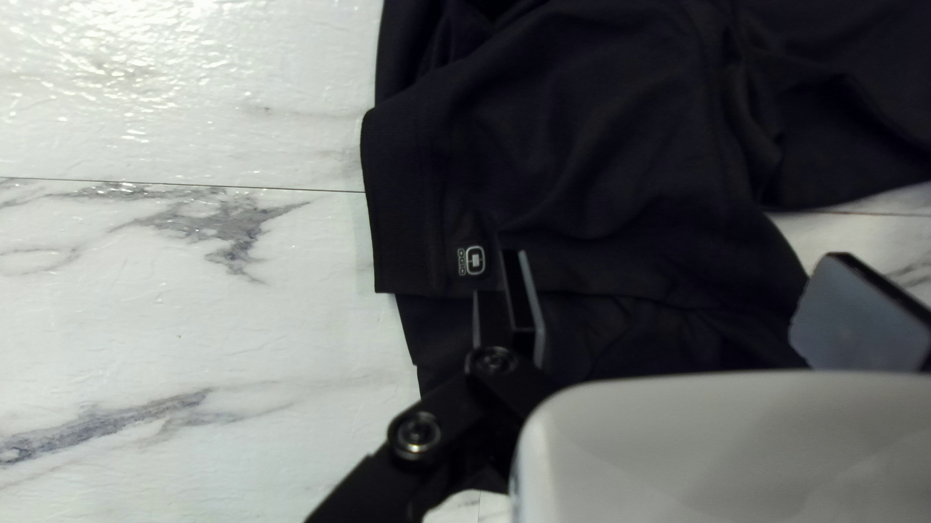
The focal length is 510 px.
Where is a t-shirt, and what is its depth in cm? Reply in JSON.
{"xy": [601, 146], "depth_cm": 24.8}
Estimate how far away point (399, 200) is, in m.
0.26
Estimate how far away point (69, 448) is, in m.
0.30
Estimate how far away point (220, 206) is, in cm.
27.4
